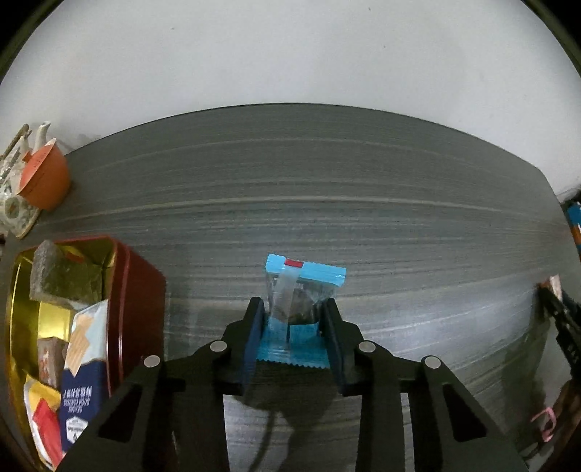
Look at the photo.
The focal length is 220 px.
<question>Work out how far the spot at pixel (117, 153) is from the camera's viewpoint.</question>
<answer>205mm.</answer>
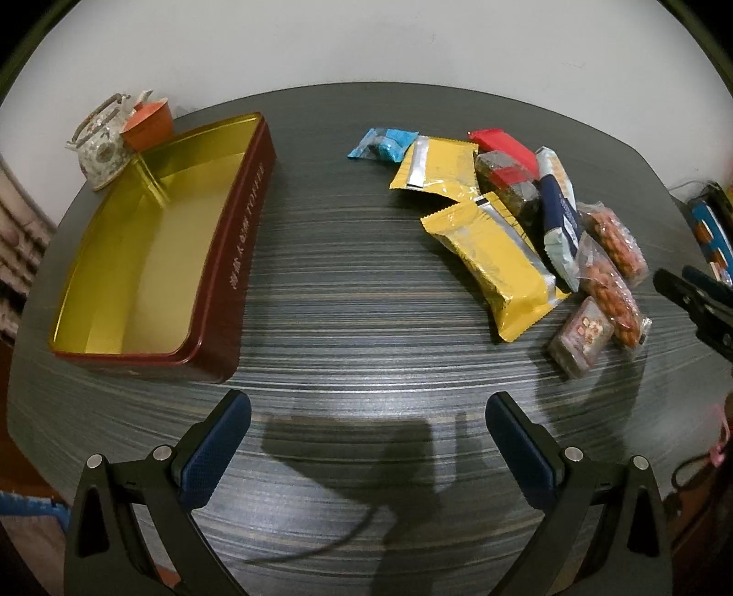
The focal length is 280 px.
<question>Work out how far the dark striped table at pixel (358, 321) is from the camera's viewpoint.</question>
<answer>176mm.</answer>
